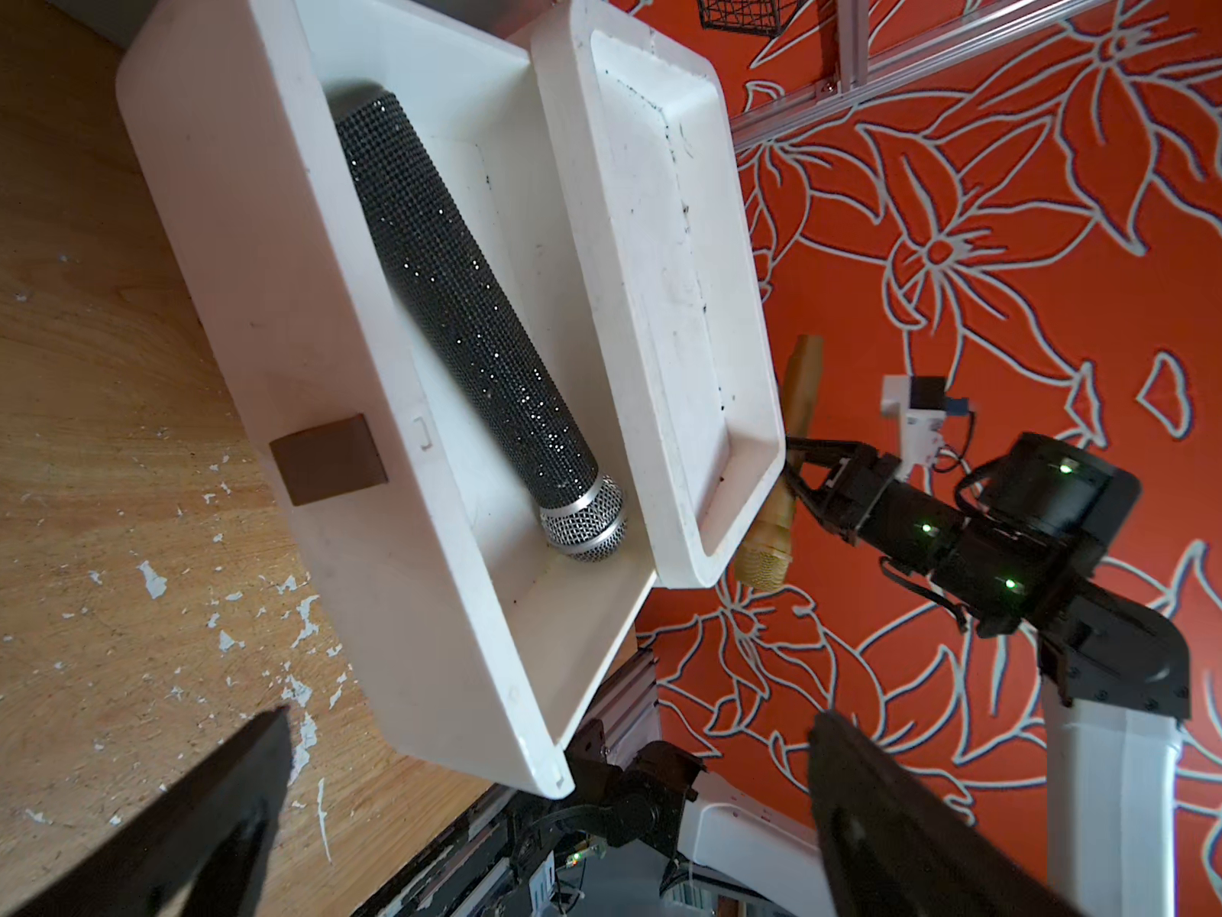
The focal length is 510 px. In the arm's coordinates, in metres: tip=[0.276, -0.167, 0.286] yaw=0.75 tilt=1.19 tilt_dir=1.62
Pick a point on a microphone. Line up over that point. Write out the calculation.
Microphone: at (439, 275)
Spot straight below the gripper: (34, 672)
Offset right in the picture: about 0.041 m
Offset up in the picture: about 0.147 m
Picture right, in the arm's axes = (cos(yaw), sin(yaw)) = (cos(0.75), sin(0.75)) = (0.732, 0.682)
Picture up, in the arm's axes = (-sin(yaw), cos(yaw)) = (-0.682, 0.732)
Move = offset right * picture right + offset up * picture up = 0.041 * (0.732, 0.682) + 0.147 * (-0.682, 0.732) = (-0.070, 0.136) m
New position = tip + move = (0.276, -0.167) + (-0.070, 0.136) = (0.206, -0.031) m
Distance to move = sqrt((-0.070)^2 + 0.136^2) = 0.153 m
Already lined up (within 0.02 m)? 0.153 >= 0.02, so no
